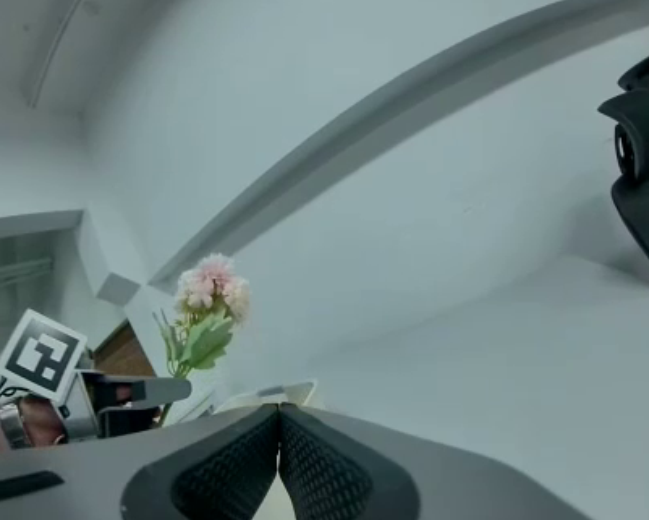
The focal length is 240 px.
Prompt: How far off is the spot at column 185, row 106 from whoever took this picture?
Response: I'd say 934 mm.

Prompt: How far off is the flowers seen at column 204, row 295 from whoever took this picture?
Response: I'd say 280 mm.

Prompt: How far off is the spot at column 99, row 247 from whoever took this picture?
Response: I'd say 1068 mm.

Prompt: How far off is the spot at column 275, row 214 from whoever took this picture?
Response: I'd say 1040 mm.

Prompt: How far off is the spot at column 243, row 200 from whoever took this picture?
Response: I'd say 980 mm.

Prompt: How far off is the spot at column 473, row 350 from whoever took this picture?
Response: I'd say 494 mm.

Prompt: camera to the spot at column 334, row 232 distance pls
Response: About 981 mm.

